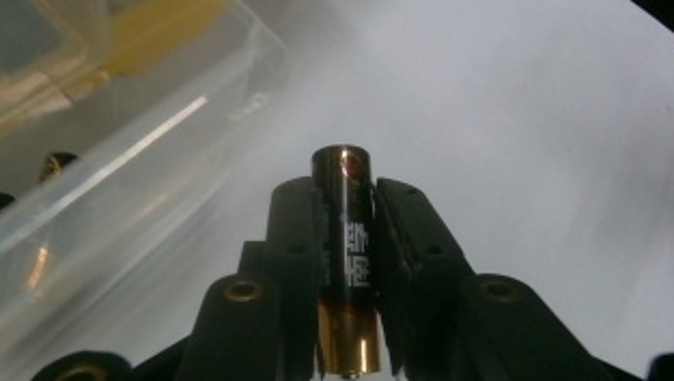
What distance separates the battery at x=349, y=255 from the point at x=125, y=319 in inches? Use a full sentence.
The segment joining the battery at x=349, y=255 and the point at x=125, y=319 has a length of 4.9 inches.
What is the depth separation between the battery at x=349, y=255 and the point at x=640, y=328, the farther of the two in inches? Use a full sentence.
From the camera, the point at x=640, y=328 is more distant than the battery at x=349, y=255 by 6.6 inches.
Depth estimate for the point at x=67, y=237, please. (Unit: inches) Use a full sentence.
Seen from the camera, the point at x=67, y=237 lies at a depth of 3.4 inches.
For the log: distance between the point at x=653, y=311 and the point at x=11, y=171 in inches? Use a full sentence.
A string stretched from the point at x=653, y=311 to the point at x=11, y=171 would measure 12.5 inches.
